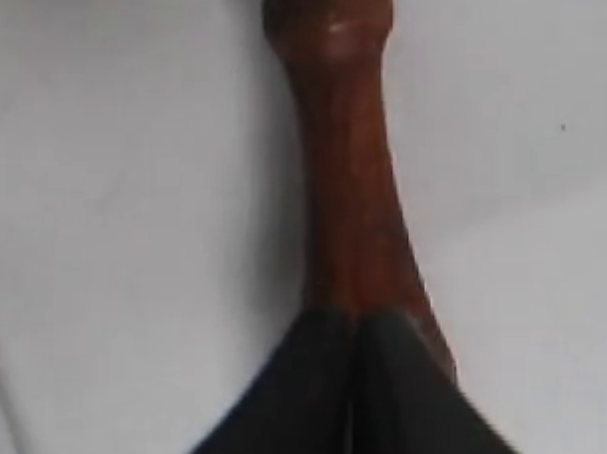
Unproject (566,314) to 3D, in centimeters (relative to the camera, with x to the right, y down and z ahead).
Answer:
(5.1, 1.7, 19.1)

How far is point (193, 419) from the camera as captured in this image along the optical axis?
0.193 m

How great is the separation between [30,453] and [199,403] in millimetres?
33

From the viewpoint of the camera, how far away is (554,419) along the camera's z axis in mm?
194

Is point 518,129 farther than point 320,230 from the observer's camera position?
Yes

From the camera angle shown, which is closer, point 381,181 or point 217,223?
point 381,181

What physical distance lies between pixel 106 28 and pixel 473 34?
70 mm

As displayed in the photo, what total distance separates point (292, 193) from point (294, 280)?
1.7cm

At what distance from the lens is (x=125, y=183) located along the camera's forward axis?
0.615 feet

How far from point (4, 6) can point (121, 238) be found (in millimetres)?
49

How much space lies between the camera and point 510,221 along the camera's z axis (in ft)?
0.619

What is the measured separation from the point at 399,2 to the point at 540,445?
9.1 centimetres

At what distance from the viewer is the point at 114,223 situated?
0.618 feet

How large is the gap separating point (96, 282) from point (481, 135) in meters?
0.079

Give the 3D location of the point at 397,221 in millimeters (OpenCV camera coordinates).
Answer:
(16, -1, 165)

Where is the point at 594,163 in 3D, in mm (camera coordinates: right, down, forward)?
(56, -12, 187)

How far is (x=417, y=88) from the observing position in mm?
186

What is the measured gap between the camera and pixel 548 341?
0.629ft

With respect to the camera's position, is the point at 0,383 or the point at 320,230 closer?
the point at 320,230

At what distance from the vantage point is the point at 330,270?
6.38 inches

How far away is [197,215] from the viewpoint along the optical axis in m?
0.188
